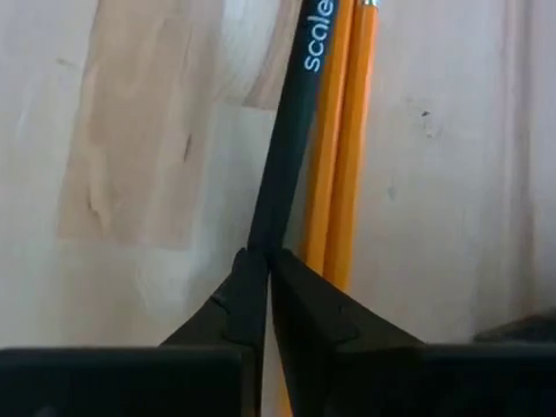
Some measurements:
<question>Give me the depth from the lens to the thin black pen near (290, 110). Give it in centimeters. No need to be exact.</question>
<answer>About 10 cm.</answer>
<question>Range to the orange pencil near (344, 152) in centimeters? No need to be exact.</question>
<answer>About 10 cm.</answer>
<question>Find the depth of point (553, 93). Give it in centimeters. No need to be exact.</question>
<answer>About 12 cm.</answer>
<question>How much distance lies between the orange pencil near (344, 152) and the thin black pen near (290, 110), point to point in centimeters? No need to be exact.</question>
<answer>About 2 cm.</answer>
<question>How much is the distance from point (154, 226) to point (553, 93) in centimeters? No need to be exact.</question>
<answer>About 12 cm.</answer>
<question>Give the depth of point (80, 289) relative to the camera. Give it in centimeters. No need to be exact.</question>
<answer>About 10 cm.</answer>
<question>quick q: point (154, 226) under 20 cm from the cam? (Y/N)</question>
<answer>Y.</answer>
